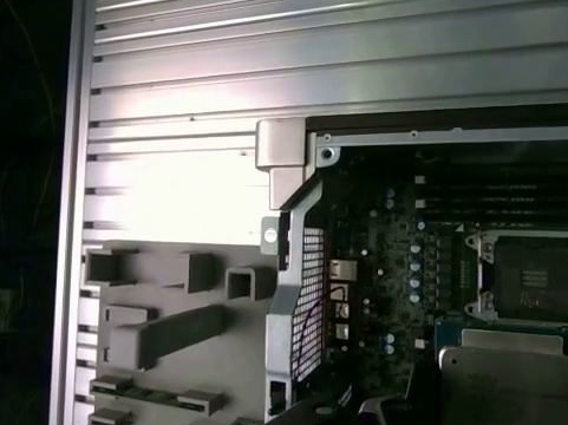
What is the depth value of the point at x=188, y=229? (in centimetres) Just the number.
47.4
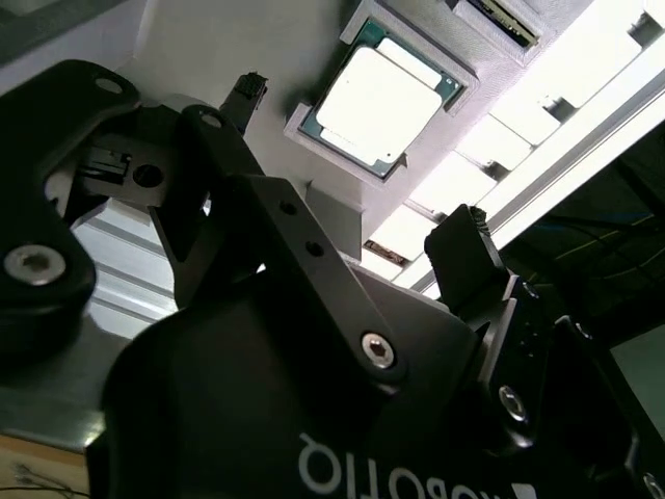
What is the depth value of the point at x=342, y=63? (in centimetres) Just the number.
16.8
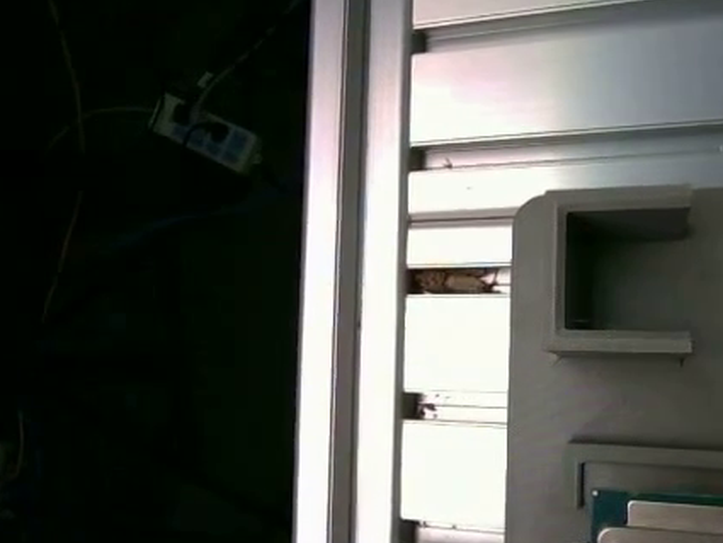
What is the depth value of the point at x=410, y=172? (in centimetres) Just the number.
21.3
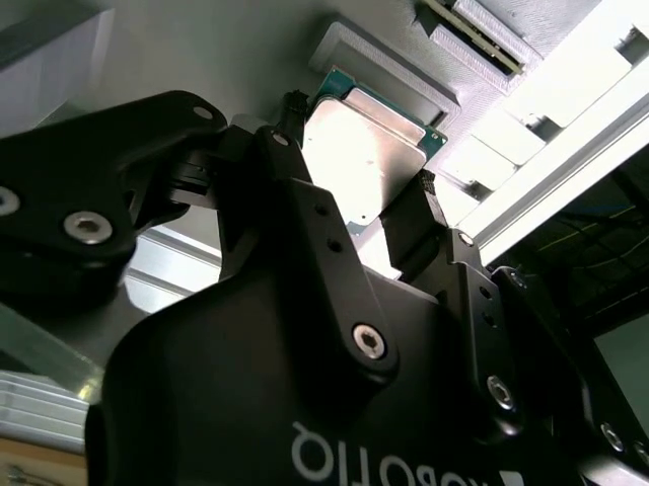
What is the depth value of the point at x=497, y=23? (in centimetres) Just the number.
11.8
